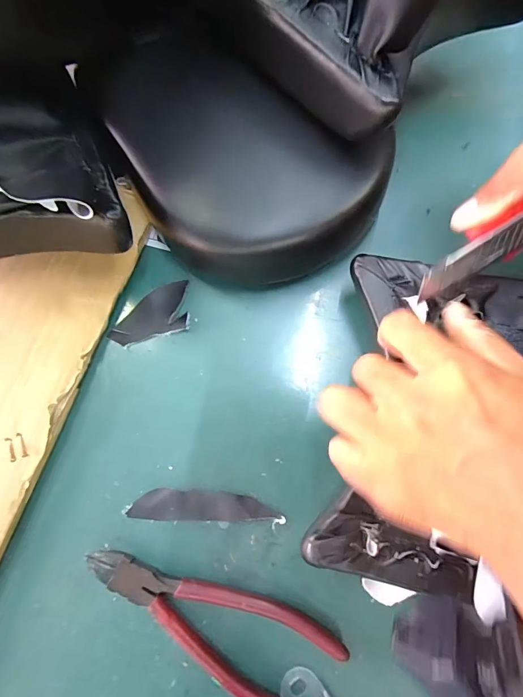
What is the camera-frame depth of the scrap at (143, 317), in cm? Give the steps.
Edge pixels: (107, 336), (188, 313)
Actual size across the line of sight ≈ 5.9 cm
Apparent size = sqrt((188 - 107)^2 + (336 - 313)^2) = 84 px
Focal length ≈ 390 px
Depth = focal length * actual size / apparent size = 390 * 5.9 / 84 = 27.4 cm
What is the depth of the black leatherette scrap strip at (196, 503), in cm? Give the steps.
Edge pixels: (125, 512), (282, 515)
Actual size across the line of sight ≈ 9.9 cm
Apparent size = sqrt((282 - 125)^2 + (515 - 512)^2) = 157 px
Depth = focal length * actual size / apparent size = 390 * 9.9 / 157 = 24.6 cm
